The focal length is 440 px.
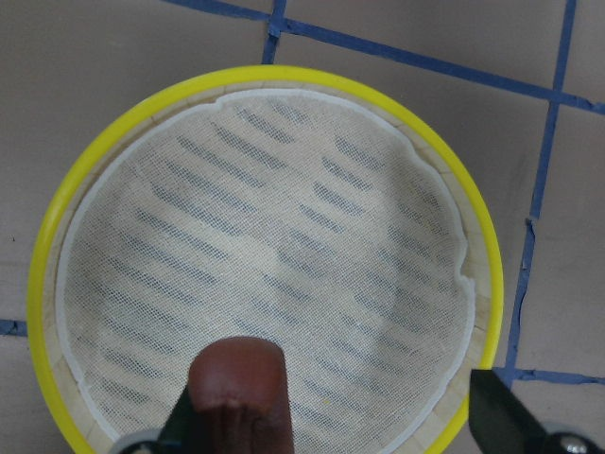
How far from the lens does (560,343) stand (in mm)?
385

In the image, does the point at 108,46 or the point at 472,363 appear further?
the point at 108,46

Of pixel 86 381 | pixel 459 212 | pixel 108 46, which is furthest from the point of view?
pixel 108 46

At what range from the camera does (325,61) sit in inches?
12.94

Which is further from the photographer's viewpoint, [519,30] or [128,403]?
[519,30]

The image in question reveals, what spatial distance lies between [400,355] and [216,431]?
15.1 centimetres

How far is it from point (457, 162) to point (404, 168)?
2.8 cm

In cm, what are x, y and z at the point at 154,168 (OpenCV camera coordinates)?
(-7.4, -3.0, 21.6)

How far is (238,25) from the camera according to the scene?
1.031ft

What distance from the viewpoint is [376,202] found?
0.243 m

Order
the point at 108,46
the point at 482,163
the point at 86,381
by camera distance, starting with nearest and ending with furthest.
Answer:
the point at 86,381, the point at 108,46, the point at 482,163

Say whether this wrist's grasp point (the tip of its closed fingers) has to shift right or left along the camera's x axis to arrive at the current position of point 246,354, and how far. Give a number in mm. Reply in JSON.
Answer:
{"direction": "left", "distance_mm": 30}

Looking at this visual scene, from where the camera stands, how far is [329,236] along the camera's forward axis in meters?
0.244

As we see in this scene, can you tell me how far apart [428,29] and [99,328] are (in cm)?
31.4

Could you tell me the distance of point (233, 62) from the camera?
31.5cm

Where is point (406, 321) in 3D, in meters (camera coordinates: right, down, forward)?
(0.058, 0.053, 0.253)

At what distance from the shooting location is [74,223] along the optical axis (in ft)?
0.666

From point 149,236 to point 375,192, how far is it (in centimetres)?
12.2

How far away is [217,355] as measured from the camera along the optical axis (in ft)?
0.432

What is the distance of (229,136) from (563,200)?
30.5 cm

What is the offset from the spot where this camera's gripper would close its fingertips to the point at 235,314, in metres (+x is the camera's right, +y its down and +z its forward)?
(-0.050, -0.011, 0.076)

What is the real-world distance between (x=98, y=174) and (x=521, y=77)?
33.5 centimetres

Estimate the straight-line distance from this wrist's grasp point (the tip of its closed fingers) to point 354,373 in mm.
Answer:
97

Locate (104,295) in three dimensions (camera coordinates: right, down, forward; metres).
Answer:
(-0.100, 0.033, 0.219)

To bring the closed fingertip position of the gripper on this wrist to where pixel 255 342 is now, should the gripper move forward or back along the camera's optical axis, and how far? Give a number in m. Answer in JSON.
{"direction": "back", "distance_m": 0.022}

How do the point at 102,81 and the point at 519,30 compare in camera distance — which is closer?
the point at 102,81

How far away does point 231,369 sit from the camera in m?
0.128
